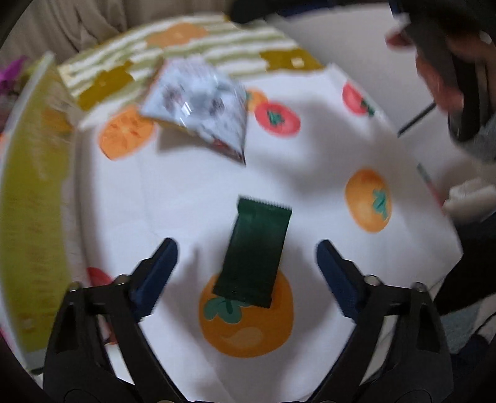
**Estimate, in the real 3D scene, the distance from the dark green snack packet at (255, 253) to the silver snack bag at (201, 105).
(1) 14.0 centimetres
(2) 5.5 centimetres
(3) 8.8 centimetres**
1

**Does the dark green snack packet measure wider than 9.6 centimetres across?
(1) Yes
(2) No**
2

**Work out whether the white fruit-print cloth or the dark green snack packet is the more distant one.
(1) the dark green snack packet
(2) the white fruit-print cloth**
2

